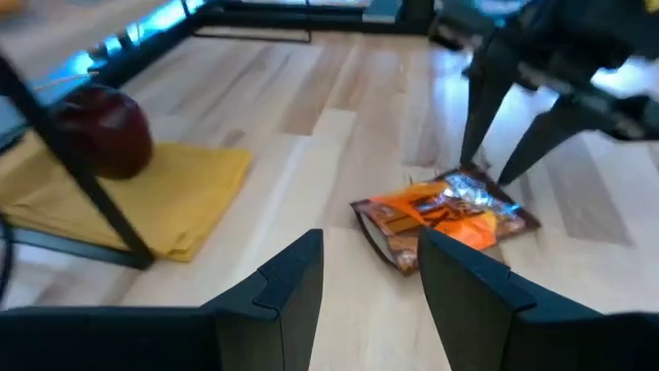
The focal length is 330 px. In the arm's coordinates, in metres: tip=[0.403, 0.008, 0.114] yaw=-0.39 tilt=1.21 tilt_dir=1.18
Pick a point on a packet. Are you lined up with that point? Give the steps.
Packet: at (443, 215)
Spot straight below the gripper: below the picture
Offset right in the picture ≈ 0.070 m
Offset up in the picture ≈ 0.101 m
Picture right, in the arm's axes = (cos(yaw), sin(yaw)) = (cos(-0.39), sin(-0.39)) = (0.925, -0.380)
Picture up, in the arm's axes = (-sin(yaw), cos(yaw)) = (0.380, 0.925)
Move = offset right × picture right + offset up × picture up = 0.070 × (0.925, -0.380) + 0.101 × (0.380, 0.925) = (0.103, 0.067) m
Goal = tip + move = (0.403, 0.008) + (0.103, 0.067) = (0.506, 0.075) m
Length of the move = √(0.103² + 0.067²) = 0.123 m
Lined up (within 0.02 m)? 0.123 ≥ 0.02, so no
